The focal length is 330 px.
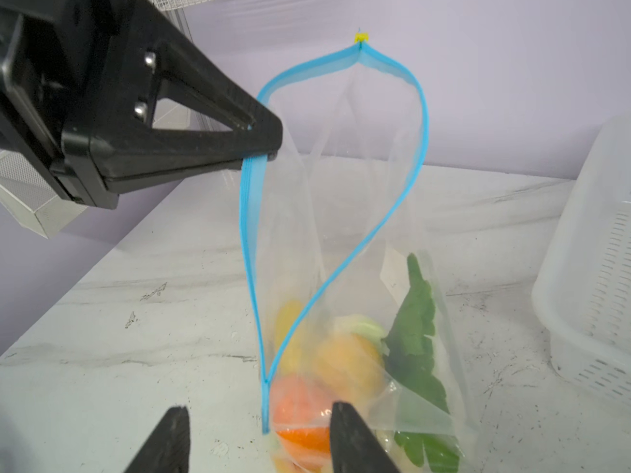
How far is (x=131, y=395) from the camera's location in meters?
0.379

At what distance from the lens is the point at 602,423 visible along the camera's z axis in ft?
1.106

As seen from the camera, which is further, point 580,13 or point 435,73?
point 435,73

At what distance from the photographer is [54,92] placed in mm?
95

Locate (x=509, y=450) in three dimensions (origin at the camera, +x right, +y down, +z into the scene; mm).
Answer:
(166, 177, 325)

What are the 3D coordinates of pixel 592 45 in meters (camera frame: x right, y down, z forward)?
(0.335, -0.223, 0.474)

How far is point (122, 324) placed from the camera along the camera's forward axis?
45.6 centimetres

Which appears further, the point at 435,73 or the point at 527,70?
the point at 435,73

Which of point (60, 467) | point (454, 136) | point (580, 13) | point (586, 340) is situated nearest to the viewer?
point (586, 340)

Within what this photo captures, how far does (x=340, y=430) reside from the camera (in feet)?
0.282

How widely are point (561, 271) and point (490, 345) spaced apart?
10.9 centimetres

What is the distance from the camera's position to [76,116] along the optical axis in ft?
0.317

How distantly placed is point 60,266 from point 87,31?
0.613 metres

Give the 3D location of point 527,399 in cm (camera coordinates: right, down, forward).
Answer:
(19.5, 14.5, 35.3)

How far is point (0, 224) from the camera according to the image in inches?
17.62

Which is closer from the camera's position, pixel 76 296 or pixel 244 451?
pixel 244 451

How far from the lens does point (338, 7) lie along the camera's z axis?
548mm

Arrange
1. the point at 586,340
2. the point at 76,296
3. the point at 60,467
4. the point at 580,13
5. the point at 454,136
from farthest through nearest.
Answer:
the point at 454,136 → the point at 76,296 → the point at 580,13 → the point at 60,467 → the point at 586,340

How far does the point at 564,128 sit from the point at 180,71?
588 mm

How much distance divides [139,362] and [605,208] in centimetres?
64.5

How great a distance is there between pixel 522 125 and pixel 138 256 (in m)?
0.668

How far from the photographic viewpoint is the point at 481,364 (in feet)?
1.242

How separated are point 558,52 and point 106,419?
0.728 meters
